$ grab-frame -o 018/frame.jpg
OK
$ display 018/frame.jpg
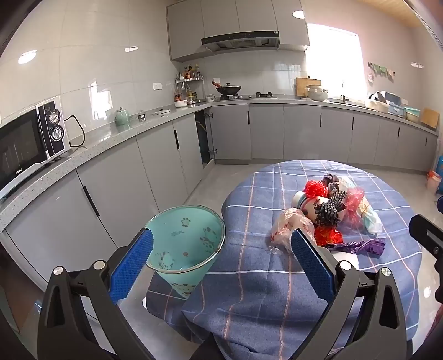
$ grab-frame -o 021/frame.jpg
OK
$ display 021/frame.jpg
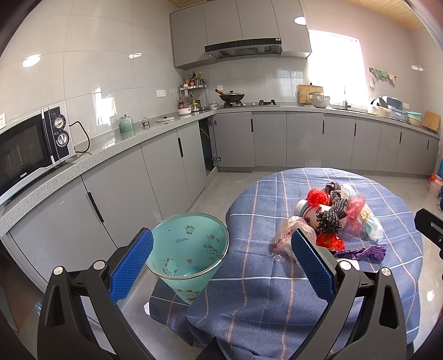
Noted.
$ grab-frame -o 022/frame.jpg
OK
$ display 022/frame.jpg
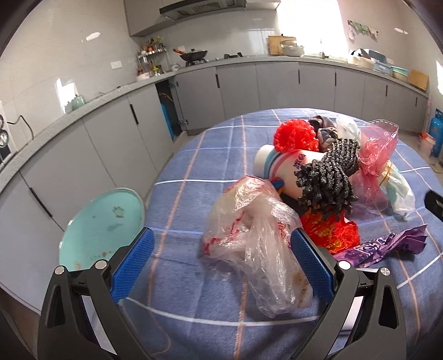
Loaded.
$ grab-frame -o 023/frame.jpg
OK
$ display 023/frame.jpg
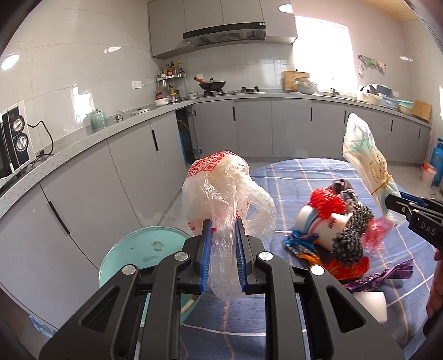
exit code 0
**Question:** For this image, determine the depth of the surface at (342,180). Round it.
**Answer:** Approximately 1 foot

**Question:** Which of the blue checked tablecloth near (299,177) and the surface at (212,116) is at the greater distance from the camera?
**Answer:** The surface at (212,116)

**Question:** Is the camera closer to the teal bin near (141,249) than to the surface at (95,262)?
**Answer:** Yes

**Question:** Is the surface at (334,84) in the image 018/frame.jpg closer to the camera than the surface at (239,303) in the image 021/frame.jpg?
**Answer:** No

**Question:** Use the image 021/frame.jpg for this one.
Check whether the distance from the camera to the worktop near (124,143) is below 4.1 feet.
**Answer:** Yes

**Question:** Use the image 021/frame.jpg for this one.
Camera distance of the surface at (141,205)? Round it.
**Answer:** Approximately 3 feet

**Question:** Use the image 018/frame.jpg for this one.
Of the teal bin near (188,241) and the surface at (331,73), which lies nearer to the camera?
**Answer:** The teal bin near (188,241)

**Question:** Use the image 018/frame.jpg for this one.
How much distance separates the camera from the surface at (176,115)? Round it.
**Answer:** Approximately 4 feet

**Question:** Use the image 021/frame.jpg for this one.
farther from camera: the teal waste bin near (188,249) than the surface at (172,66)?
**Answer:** No

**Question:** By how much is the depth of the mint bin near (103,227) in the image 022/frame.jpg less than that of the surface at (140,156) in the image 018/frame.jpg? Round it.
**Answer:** 2 feet

